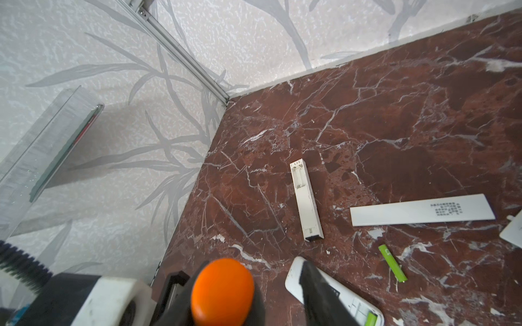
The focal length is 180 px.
Question: Along the gripper's pointing direction, how far is the fingertip plane from the slim white remote at (306, 200)? A rough figure will do. Say it as you would aloud.
Answer: twenty-two centimetres

Question: what sideways move puts the gripper in line with the slim white remote at (306, 200)? A rough figure will do. Say it as you would aloud.
Answer: ten centimetres right

